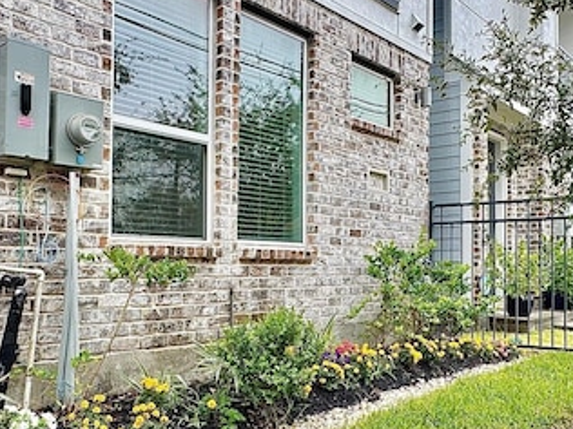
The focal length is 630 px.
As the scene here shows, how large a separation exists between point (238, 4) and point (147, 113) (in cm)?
131

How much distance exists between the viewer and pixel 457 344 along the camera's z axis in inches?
246

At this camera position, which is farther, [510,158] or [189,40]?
[189,40]

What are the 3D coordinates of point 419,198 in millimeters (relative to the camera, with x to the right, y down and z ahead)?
(1592, -184, 7509)

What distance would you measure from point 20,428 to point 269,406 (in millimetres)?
1619

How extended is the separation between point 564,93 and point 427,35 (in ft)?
14.6

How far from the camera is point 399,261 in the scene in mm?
6454

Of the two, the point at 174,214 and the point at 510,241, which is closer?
the point at 174,214

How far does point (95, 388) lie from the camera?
4.12 m

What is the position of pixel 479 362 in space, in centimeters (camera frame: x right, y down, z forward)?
(192, 149, 617)

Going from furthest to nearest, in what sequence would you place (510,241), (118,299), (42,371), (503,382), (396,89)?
(510,241) > (396,89) > (503,382) > (118,299) > (42,371)

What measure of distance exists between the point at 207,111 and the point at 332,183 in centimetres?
163

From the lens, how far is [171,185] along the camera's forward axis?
189 inches

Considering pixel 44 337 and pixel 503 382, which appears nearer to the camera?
pixel 44 337

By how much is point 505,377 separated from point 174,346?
279 centimetres

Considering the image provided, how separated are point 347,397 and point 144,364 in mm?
1535

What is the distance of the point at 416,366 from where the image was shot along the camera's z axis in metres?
5.68

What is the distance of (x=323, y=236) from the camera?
6.10 m

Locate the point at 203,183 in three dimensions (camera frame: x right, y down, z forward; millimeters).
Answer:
(-643, -234, 4996)

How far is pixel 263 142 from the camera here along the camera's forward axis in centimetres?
566

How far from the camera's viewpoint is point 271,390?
4.11 m

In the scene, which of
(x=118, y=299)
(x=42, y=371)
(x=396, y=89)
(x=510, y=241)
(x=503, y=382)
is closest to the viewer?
(x=42, y=371)

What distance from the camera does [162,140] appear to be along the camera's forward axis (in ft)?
15.6
